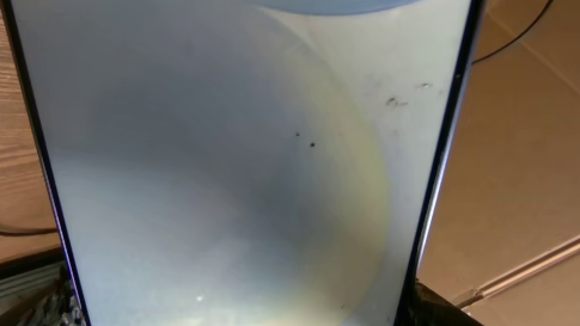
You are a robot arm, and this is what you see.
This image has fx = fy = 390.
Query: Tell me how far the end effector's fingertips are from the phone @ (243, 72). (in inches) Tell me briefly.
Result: From the end effector fingertips to the phone @ (243, 72) it is 2.2 inches.
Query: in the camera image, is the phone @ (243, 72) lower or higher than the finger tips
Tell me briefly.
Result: In the camera image, the phone @ (243, 72) appears higher than the finger tips.
